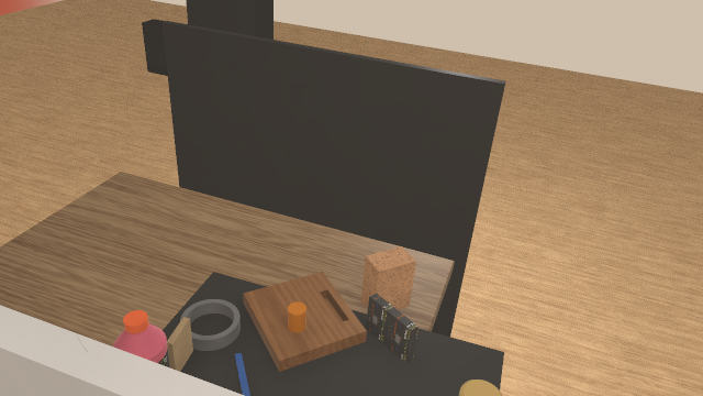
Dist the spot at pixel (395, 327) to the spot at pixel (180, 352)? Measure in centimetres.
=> 32.7
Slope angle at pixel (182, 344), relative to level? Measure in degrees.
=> 90
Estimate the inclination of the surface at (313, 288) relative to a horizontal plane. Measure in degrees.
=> 0
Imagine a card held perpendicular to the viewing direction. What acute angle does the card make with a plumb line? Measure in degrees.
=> 31
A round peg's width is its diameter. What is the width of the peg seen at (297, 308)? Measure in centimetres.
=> 3.0
